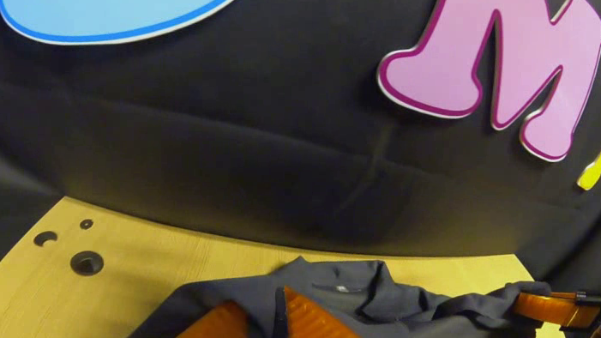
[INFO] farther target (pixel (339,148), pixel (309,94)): Pixel (339,148)
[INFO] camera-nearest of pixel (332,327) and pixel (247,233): Pixel (332,327)
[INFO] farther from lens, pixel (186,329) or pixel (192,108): Pixel (192,108)
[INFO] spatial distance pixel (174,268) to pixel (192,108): 277 mm
